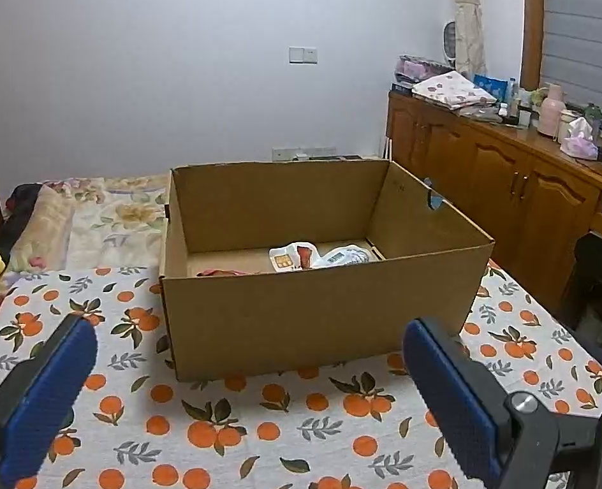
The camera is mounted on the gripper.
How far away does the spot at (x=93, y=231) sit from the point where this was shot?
1067 mm
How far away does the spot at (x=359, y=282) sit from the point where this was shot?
321 mm
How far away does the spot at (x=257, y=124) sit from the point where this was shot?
2374 mm
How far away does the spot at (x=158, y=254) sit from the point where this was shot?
1010 mm
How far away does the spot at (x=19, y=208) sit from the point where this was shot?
1002 mm
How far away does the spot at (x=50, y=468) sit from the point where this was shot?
230 mm
